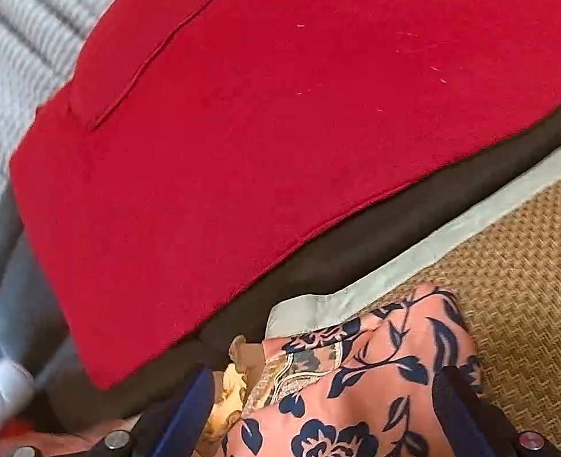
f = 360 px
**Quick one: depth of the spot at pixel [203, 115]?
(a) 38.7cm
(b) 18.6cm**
(a) 38.7cm

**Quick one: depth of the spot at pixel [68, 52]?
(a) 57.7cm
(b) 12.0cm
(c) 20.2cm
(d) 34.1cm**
(a) 57.7cm

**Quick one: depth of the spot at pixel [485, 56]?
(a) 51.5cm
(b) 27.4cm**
(b) 27.4cm

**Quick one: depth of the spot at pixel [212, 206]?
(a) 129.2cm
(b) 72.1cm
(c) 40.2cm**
(c) 40.2cm

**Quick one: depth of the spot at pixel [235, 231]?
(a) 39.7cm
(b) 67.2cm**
(a) 39.7cm

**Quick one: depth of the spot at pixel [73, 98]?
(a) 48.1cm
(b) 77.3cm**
(a) 48.1cm

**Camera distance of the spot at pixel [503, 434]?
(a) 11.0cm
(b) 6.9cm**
(b) 6.9cm

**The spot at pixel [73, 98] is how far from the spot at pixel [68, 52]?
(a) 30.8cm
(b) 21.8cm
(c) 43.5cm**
(b) 21.8cm

